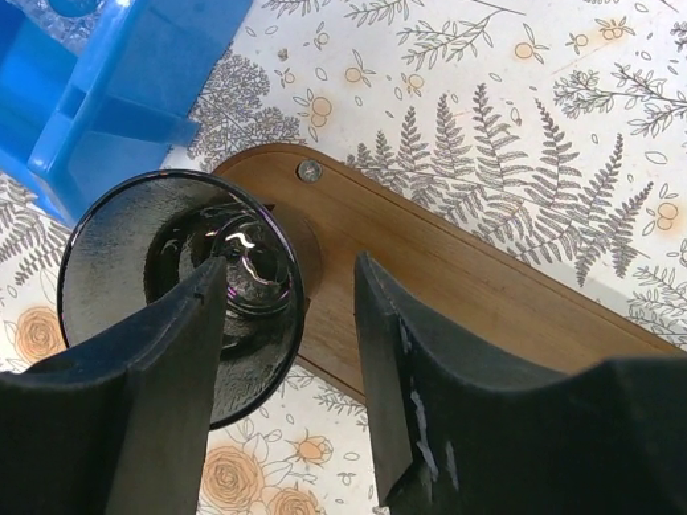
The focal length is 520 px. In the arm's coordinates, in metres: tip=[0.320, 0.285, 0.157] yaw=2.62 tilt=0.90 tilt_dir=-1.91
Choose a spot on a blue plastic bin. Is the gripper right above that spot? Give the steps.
Blue plastic bin: pixel (72, 90)
Spot straight below the gripper: (342, 244)
Gap right in the picture ≈ -0.090 m
Gap up in the picture ≈ 0.062 m
Picture right, in the arm's axes = (cos(yaw), sin(yaw)) = (cos(2.62), sin(2.62)) = (-0.867, 0.498)
Picture up, in the arm's axes = (-sin(yaw), cos(yaw)) = (-0.498, -0.867)
Move = gap right × picture right + gap up × picture up = -0.090 × (-0.867, 0.498) + 0.062 × (-0.498, -0.867) = (0.047, -0.099) m
Target = tip + move = (0.320, 0.285) + (0.047, -0.099) = (0.367, 0.186) m
Length of the move = √(0.047² + (-0.099)²) = 0.110 m
Lined up (within 0.02 m)? 0.110 ≥ 0.02, so no
